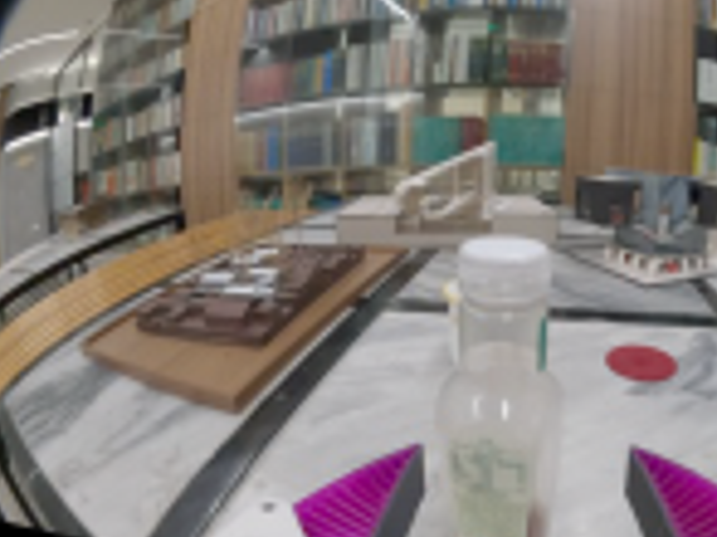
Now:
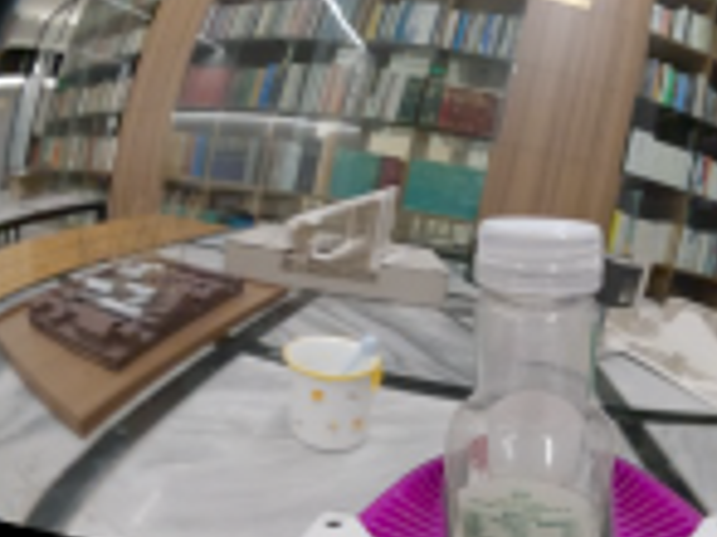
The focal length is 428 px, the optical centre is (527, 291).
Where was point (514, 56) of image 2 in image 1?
[570, 3]
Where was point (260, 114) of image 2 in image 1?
[327, 99]
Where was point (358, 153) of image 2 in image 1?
[434, 118]
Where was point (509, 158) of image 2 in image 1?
[585, 101]
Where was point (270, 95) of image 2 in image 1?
[334, 79]
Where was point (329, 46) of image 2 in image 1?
[383, 24]
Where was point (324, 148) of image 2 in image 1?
[400, 119]
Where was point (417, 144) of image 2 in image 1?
[491, 100]
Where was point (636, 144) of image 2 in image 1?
[705, 73]
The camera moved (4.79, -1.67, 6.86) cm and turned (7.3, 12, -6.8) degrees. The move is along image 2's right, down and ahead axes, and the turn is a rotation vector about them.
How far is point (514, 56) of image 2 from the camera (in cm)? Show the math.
Same point in image 1: (570, 3)
Lens distortion: too large to triangulate
Depth ≈ 216.8 cm
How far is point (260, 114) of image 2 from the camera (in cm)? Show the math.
Same point in image 1: (327, 99)
Lens distortion: too large to triangulate
Depth ≈ 205.4 cm
